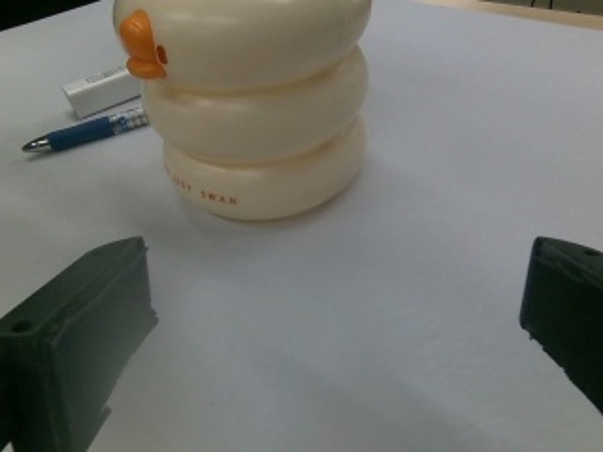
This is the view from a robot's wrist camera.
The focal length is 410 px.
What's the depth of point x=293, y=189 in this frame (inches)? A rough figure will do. 7 in
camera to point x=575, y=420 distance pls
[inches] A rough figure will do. 5 in
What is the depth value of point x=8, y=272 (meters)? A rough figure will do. 0.18 m
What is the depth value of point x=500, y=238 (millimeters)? 176 mm
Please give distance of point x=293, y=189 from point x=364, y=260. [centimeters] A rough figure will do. 4 cm
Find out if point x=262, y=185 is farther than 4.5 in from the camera yes
